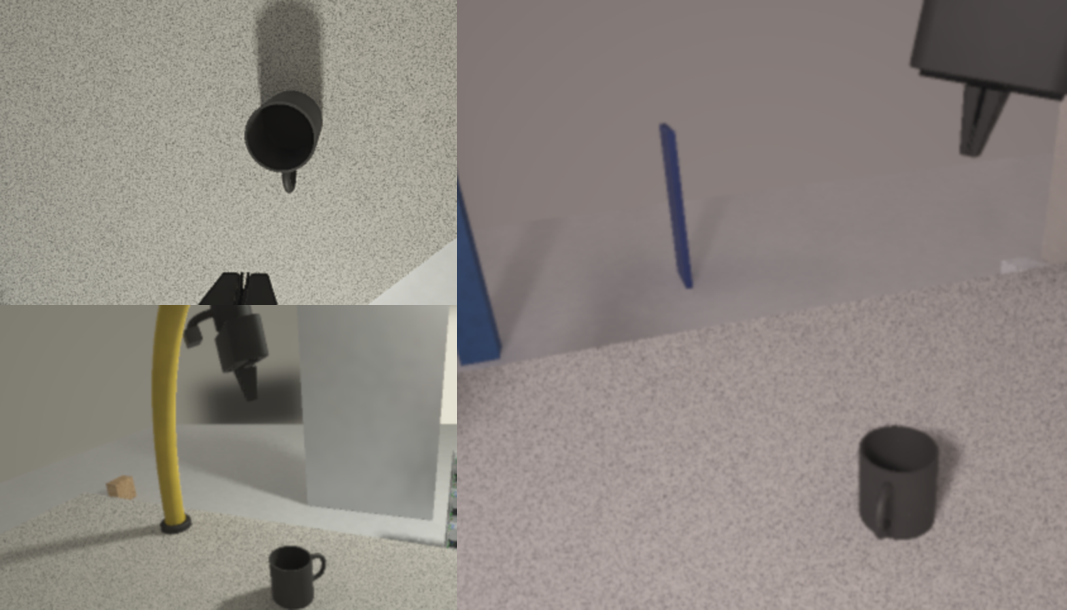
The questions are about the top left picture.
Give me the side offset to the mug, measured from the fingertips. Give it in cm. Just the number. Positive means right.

+1.5

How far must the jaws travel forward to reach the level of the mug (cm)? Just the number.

37.7

